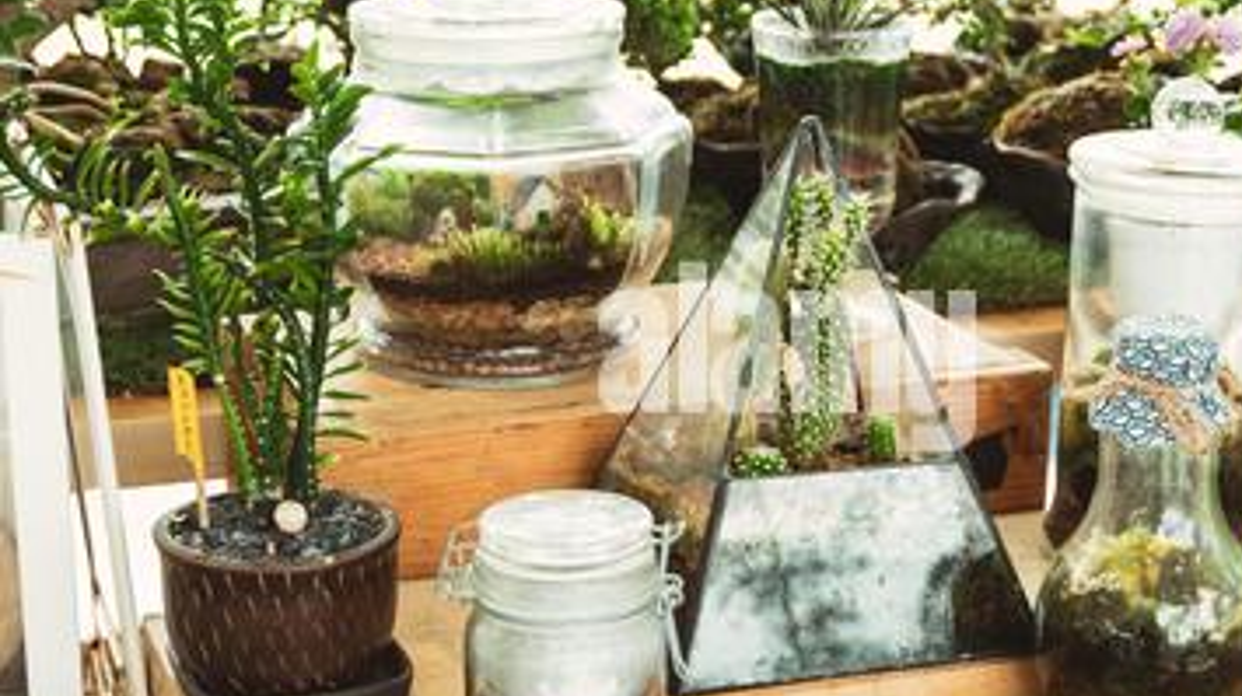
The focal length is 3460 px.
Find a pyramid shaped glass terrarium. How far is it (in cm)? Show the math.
Location: (816, 463)
Opposite edges: (795, 134), (858, 673)
Size in the image = sqrt((858 - 795)^2 + (673 - 134)^2) = 543 px
True size: about 24.0 cm
Distance from the camera = focal length * true size / size in the image = 3460 * 24.0 / 543 = 152.9 cm
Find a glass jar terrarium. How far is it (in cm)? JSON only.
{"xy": [502, 166], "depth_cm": 165.2}
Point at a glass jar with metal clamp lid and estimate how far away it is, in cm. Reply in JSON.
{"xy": [558, 659], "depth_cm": 140.4}
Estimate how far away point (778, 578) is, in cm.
150.9
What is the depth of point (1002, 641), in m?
1.55
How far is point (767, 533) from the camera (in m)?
1.50
